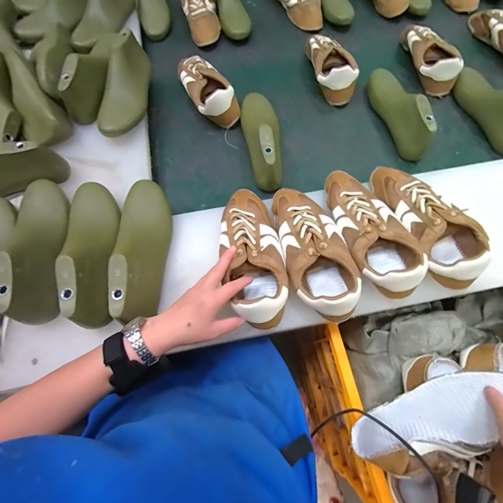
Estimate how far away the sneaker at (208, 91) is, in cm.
65.5
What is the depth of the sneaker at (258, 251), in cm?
45.3
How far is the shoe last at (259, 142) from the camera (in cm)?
59.1
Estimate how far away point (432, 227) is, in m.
0.429
